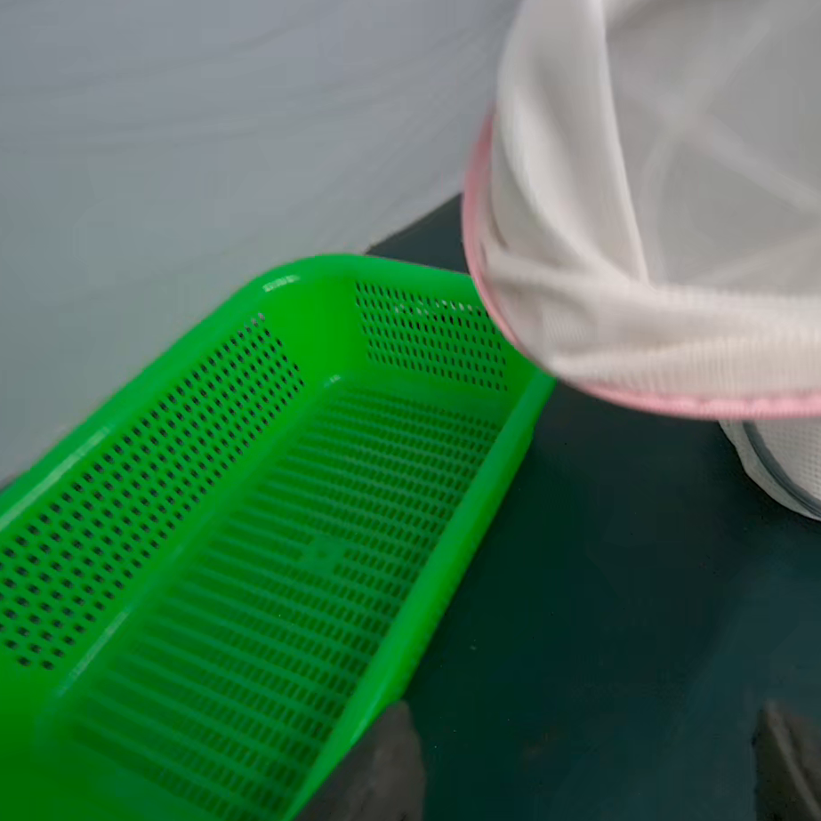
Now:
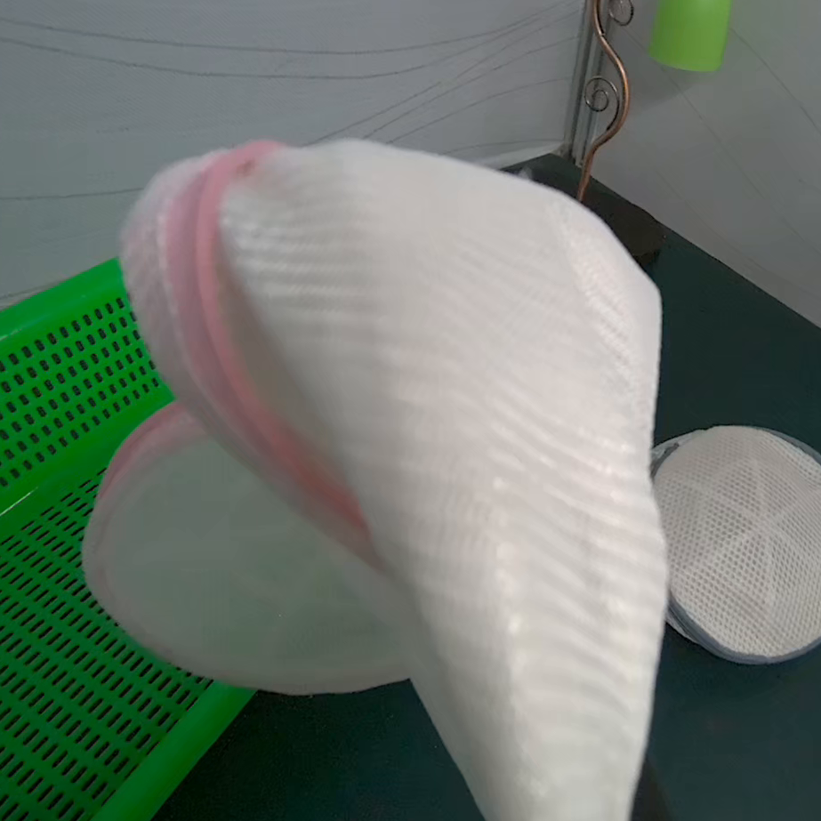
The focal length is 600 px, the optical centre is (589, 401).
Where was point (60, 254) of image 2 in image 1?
[166, 330]
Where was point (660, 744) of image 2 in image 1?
[812, 625]
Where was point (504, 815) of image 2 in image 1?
moved
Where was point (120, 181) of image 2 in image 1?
[199, 250]
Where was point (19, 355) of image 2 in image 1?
[157, 407]
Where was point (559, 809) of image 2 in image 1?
moved
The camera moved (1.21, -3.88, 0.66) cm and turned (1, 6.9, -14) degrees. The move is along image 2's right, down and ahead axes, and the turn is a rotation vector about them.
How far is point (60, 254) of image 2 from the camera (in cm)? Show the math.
In image 1: (166, 330)
Lens distortion: small, but non-square pixels can throw off triangulation
Depth ≈ 49.5 cm
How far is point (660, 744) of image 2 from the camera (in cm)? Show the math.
In image 1: (812, 625)
Lens distortion: small, but non-square pixels can throw off triangulation
Depth ≈ 36.0 cm
